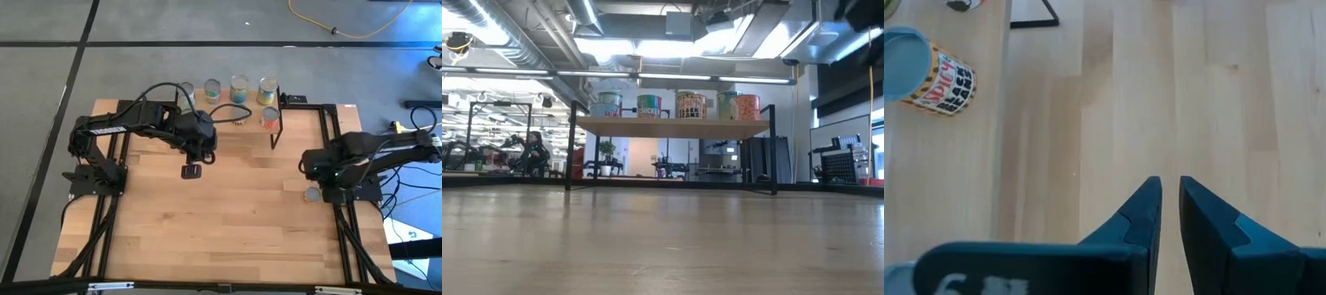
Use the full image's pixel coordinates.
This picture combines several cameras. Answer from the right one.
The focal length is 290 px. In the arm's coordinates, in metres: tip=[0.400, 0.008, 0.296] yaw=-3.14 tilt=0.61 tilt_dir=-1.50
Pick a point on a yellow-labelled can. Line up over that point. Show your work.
Yellow-labelled can: pixel (921, 70)
Spot straight below the gripper: (1162, 207)
Offset right in the picture ~ -0.199 m
Offset up in the picture ~ 0.106 m
Picture right, in the arm's axes = (cos(yaw), sin(yaw)) = (cos(-3.14), sin(-3.14)) = (-1.000, -0.002)
Picture up, in the arm's axes = (-sin(yaw), cos(yaw)) = (0.002, -1.000)
Move = offset right * picture right + offset up * picture up = -0.199 * (-1.000, -0.002) + 0.106 * (0.002, -1.000) = (0.199, -0.106) m
Goal = tip + move = (0.400, 0.008) + (0.199, -0.106) = (0.599, -0.098) m
Distance to move = sqrt(0.199**2 + (-0.106)**2) = 0.225 m
Lined up to begin with (within 0.02 m)? 0.225 >= 0.02, so no
